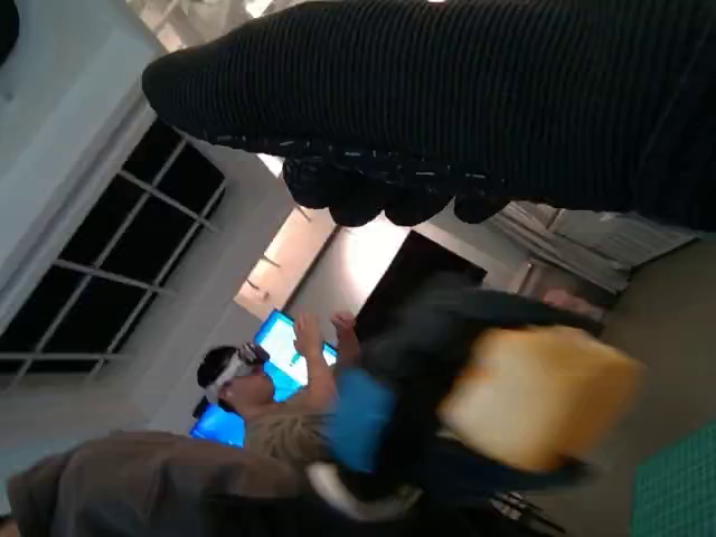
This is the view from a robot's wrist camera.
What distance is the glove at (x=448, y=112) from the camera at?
Estimated at 63 mm.
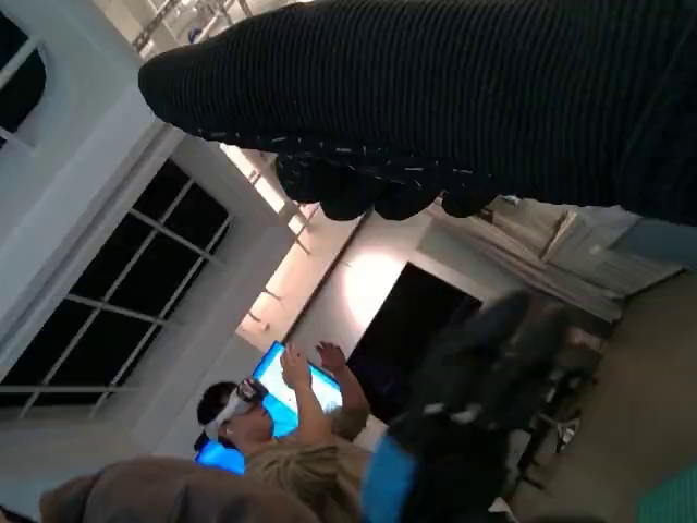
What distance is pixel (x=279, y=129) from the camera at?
Estimated at 77 mm.
